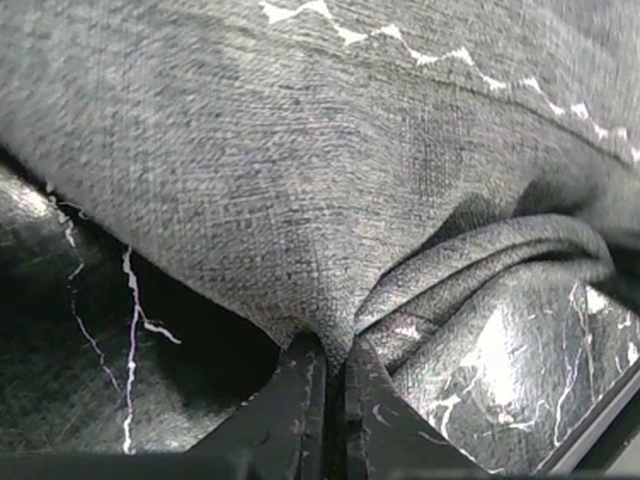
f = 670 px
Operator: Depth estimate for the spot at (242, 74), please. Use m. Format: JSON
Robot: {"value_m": 0.130}
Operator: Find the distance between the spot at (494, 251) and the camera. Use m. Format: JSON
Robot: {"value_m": 0.165}
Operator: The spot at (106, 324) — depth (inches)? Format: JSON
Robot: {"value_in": 5.4}
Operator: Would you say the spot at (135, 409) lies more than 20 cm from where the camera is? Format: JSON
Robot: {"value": false}
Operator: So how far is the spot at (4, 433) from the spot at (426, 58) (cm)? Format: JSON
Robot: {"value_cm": 12.0}
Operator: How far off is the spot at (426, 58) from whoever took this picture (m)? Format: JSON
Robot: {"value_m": 0.156}
